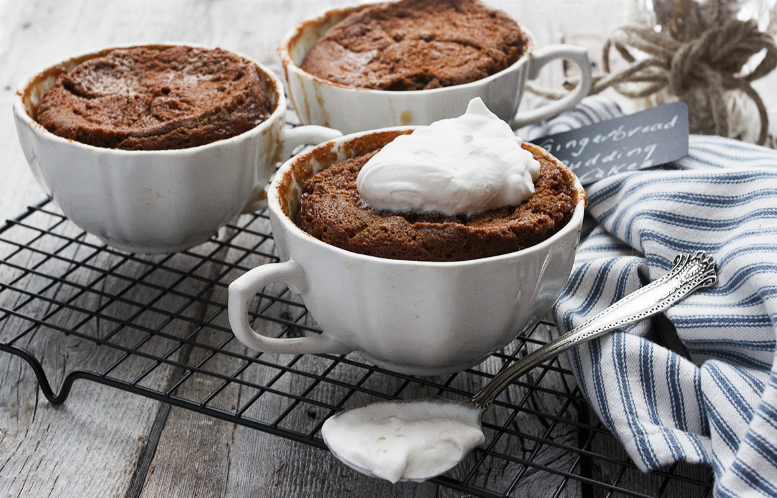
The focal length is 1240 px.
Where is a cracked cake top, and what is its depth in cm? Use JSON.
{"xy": [155, 99], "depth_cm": 47.4}
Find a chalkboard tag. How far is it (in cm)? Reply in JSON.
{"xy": [623, 142], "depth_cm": 51.4}
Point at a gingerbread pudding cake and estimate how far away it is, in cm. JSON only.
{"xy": [433, 229], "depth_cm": 39.2}
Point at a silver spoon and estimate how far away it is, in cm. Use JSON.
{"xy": [467, 412], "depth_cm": 39.3}
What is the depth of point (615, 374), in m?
0.401
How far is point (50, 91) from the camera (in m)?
0.480
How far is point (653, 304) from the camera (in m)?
0.423
